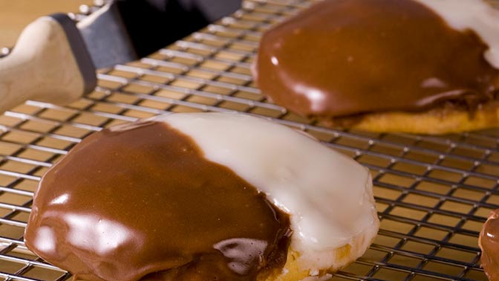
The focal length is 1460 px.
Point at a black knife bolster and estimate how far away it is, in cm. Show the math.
Location: (79, 51)
Edges: (62, 13), (93, 89)
Size in the image = sqrt((93 - 62)^2 + (89 - 13)^2) = 82 px
Physical size ≈ 2.6 cm
Depth = focal length * physical size / size in the image = 1460 * 2.6 / 82 = 46.3 cm
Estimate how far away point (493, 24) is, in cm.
47.2
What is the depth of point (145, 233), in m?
0.364
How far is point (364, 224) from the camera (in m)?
0.383
